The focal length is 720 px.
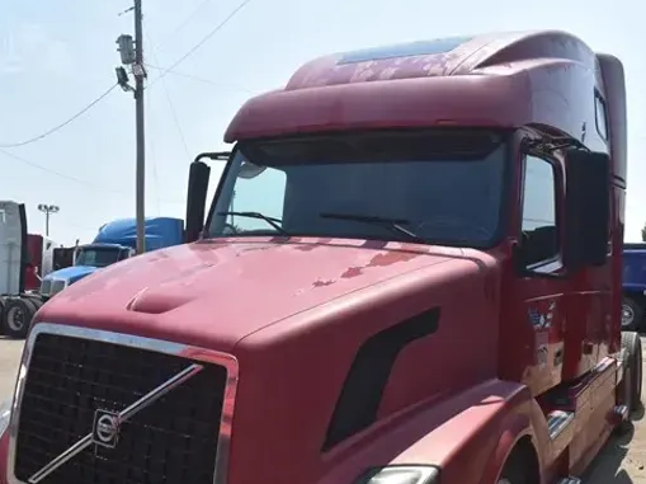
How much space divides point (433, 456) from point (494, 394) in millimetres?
608

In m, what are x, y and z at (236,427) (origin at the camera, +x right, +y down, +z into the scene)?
(-0.27, 0.58, 2.24)

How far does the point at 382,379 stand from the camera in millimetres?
2582

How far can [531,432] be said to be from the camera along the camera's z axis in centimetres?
300

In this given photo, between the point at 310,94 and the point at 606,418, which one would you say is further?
the point at 606,418

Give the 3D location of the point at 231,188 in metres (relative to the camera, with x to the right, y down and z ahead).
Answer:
(-0.49, -0.29, 3.90)

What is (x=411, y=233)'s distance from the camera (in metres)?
3.26

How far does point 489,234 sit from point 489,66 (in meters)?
0.91

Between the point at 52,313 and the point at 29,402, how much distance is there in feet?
1.18

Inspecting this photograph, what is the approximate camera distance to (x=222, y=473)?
2.25m

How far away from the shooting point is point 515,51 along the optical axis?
12.5 feet

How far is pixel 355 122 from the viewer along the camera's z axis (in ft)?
11.4

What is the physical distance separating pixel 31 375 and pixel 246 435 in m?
1.07

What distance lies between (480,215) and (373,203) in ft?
1.63

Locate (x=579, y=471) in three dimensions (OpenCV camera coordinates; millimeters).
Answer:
(1596, 1429, 4415)

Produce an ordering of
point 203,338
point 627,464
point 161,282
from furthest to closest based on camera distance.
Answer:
1. point 627,464
2. point 161,282
3. point 203,338

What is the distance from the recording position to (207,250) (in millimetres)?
3365

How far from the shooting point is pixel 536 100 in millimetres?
3644

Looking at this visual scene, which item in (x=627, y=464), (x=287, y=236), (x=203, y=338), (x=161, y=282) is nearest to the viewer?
(x=203, y=338)

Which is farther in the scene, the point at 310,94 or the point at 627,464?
the point at 627,464

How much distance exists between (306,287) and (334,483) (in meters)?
0.71

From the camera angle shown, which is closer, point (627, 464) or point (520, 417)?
point (520, 417)

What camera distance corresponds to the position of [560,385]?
434 cm
